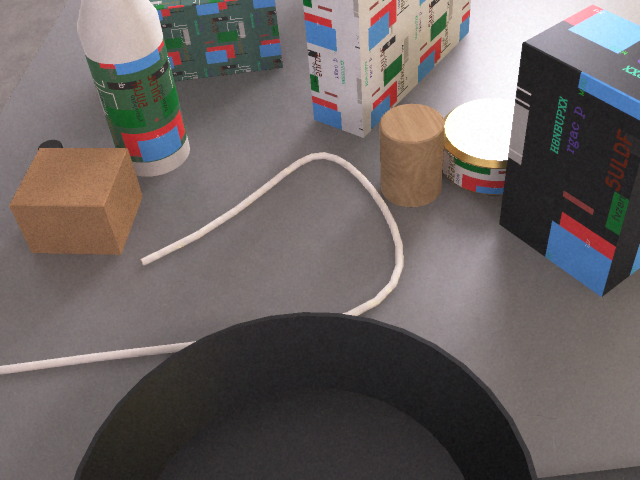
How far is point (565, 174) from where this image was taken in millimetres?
500

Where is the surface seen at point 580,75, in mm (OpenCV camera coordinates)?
(148, -93, 450)

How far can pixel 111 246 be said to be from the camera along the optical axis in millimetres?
583

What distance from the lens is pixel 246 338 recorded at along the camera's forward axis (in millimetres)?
479

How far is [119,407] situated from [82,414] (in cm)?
6.5

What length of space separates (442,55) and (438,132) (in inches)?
7.87

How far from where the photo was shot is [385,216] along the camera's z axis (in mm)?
593

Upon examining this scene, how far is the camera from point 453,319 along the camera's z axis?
0.526 meters

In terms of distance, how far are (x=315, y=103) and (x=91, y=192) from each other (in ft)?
0.688

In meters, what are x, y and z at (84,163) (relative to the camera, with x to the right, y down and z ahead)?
(-0.175, -0.057, 0.588)

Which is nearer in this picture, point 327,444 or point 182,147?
point 327,444

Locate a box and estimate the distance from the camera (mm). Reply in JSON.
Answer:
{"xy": [78, 201], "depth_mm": 558}

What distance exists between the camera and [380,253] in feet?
1.878

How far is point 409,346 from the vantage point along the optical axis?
0.464 meters

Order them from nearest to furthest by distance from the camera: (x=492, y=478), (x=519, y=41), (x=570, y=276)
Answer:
1. (x=492, y=478)
2. (x=570, y=276)
3. (x=519, y=41)

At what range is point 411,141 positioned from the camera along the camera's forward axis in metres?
0.558

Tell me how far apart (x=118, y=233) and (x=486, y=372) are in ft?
0.922

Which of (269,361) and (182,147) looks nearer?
(269,361)
